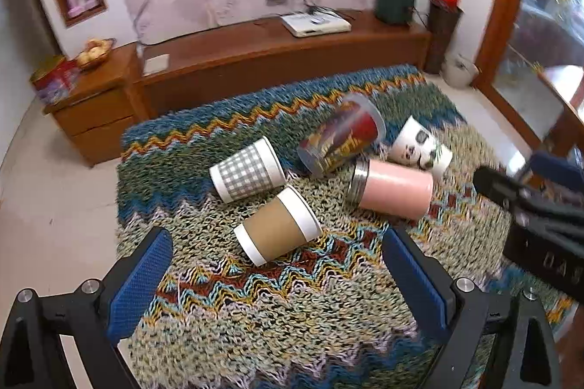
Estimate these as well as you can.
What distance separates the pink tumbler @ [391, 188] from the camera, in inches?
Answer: 11.7 in
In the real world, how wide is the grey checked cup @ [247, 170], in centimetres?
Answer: 6.0 cm
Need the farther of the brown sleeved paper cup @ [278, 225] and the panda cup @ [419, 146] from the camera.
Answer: The panda cup
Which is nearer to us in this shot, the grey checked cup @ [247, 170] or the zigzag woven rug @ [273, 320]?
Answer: The zigzag woven rug
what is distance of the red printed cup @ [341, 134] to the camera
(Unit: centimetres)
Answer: 34.8 cm
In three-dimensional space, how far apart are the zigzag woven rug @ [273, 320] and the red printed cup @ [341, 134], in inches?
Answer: 9.7 in
